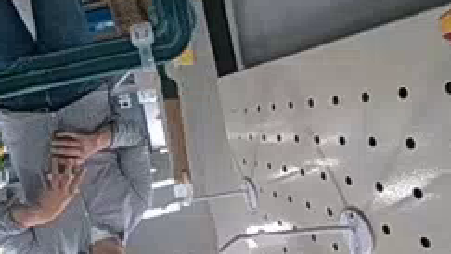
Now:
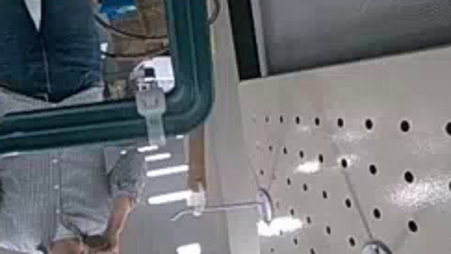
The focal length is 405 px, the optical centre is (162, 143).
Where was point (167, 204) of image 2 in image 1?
[157, 218]
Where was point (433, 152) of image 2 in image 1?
[390, 117]
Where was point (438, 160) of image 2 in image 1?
[395, 123]
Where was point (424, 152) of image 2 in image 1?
[382, 118]
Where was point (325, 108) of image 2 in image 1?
[297, 92]
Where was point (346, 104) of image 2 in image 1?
[314, 86]
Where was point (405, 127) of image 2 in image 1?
[365, 97]
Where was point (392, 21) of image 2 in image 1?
[349, 8]
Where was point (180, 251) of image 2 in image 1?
out of view
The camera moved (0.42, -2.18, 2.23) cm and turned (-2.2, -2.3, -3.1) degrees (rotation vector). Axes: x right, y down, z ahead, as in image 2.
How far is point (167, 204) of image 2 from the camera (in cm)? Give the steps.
Match in image 1: (157, 218)
Lens distortion: small
Without the rotation = (157, 218) rotated by (2.2, 2.3, 3.1) degrees = (170, 202)
Shift in x = 170 - 167 = 3 px, too small to triangulate
Depth ≈ 382.7 cm
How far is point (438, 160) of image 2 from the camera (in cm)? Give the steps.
Match in image 1: (395, 123)
Lens distortion: small
Without the rotation = (395, 123) rotated by (2.2, 2.3, 3.1) degrees = (419, 120)
Shift in y = 120 - 160 = -40 px
Pixels from centre = 120 - 143 = -23 px
Depth = (focal length × move down - pixels from centre × move ahead) / shift = (405 × (-2.18) - (-23) × 2.23) / (-40) = (-882.9 - (-51.29)) / (-40) = -831.61 / (-40) = 20.8 cm
